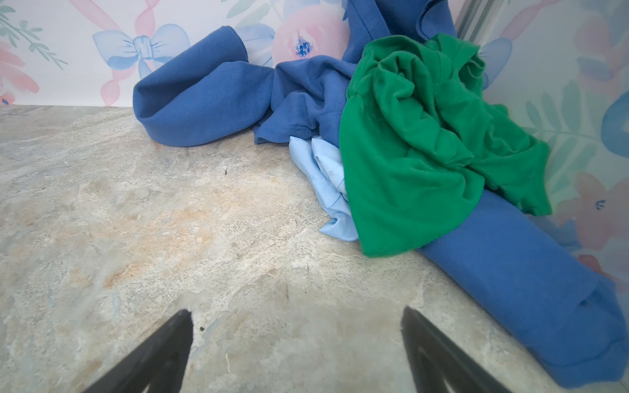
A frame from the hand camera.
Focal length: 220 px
If air were blown at the bright green cloth at 418,153 from the photo's middle outward, which way would the bright green cloth at 418,153 be pushed, left or right? Right.
To set a sponge in the same half of the image as the part of the royal-blue garment at 210,99, should the robot put it in the left or right half? Left.
To centre the royal-blue garment at 210,99 by extending the frame, which side should I extend, left or right? Left.
